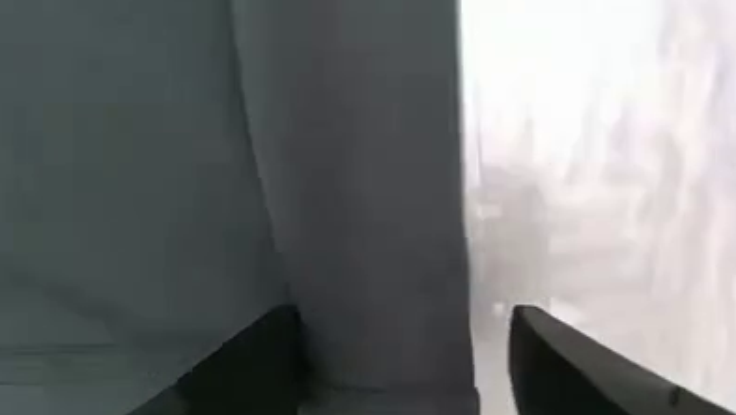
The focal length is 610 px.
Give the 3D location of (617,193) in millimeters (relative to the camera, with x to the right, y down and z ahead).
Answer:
(49, -3, 120)

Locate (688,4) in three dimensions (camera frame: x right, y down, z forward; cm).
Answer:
(6.1, -3.9, 11.8)

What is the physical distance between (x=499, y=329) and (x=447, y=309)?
13 millimetres

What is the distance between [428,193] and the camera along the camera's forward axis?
11.5cm

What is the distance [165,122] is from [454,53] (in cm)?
5.4

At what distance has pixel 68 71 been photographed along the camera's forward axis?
4.05 inches

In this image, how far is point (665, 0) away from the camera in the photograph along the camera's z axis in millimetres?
117

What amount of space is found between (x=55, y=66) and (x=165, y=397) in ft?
0.213

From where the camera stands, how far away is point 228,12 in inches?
4.18

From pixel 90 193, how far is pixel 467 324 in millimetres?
75

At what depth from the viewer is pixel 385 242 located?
0.374 feet

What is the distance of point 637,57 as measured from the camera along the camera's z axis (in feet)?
0.385

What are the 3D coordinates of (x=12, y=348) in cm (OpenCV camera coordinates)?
(-6.6, 2.6, 10.8)

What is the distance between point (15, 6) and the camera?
0.100 metres

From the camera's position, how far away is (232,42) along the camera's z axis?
107 millimetres

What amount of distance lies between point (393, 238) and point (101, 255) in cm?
5.3

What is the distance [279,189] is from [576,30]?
6.2 cm

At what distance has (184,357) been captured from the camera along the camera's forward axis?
11.3 cm
